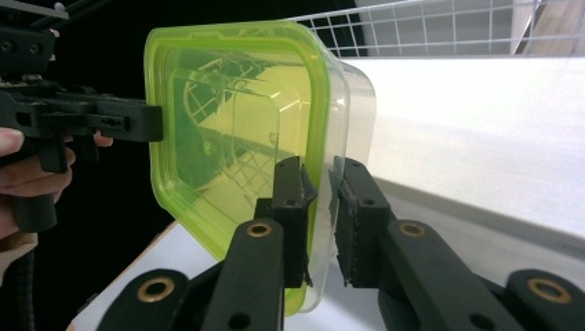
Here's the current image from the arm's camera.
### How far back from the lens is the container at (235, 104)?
17.7 cm

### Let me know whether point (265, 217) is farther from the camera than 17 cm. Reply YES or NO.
NO

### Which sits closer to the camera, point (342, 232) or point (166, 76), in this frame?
Point (342, 232)

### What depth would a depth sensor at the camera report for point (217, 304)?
4.9 cm

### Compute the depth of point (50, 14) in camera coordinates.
21.0 cm

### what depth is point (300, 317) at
35.1 cm

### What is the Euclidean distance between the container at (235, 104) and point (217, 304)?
14.3 cm

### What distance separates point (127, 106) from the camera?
18.6 cm

